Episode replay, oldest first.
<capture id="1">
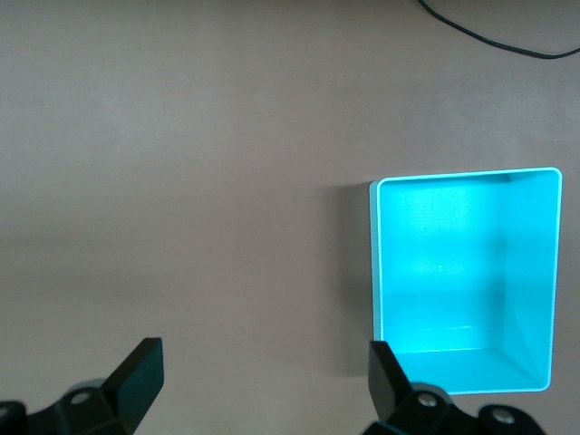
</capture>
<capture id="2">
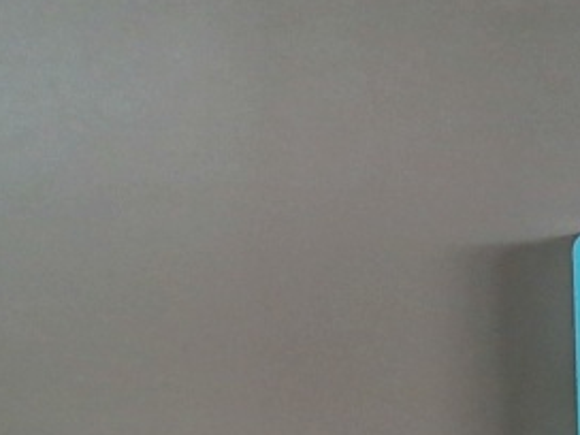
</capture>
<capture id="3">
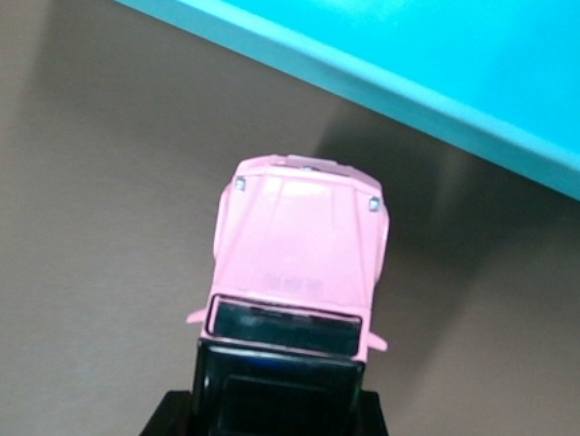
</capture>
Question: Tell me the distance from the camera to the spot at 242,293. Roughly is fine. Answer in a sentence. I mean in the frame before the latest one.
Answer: The distance between the lens and the spot at 242,293 is 565 mm.

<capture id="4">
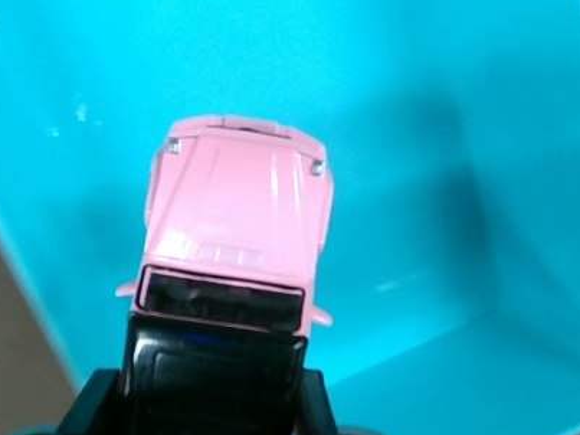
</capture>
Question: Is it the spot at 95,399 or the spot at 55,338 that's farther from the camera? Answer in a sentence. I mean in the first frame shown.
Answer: Between the spot at 55,338 and the spot at 95,399, the one that lies farther from the camera is the spot at 55,338.

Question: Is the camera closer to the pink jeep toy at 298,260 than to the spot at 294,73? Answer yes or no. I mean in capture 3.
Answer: Yes.

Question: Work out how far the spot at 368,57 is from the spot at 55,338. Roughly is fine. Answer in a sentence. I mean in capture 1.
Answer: The actual distance between the spot at 368,57 and the spot at 55,338 is close to 697 mm.

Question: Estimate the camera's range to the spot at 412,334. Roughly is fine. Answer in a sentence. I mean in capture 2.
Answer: The distance between the lens and the spot at 412,334 is 551 mm.

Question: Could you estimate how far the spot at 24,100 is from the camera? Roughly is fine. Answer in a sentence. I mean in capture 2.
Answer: The distance from the camera to the spot at 24,100 comes out to 580 mm.

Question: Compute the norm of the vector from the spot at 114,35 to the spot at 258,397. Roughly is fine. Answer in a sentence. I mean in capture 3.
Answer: A straight line from the spot at 114,35 to the spot at 258,397 would be 184 mm long.

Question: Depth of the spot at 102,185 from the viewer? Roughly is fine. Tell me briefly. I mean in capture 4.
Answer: The depth of the spot at 102,185 is 273 mm.

